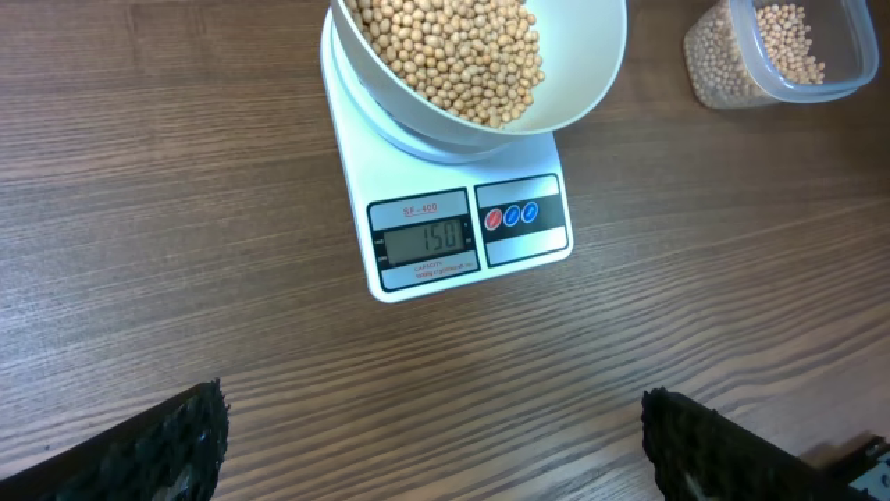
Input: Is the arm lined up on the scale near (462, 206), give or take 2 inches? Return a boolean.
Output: true
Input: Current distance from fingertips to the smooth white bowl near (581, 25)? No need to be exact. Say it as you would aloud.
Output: ten inches
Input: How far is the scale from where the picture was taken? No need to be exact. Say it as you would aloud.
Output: twelve inches
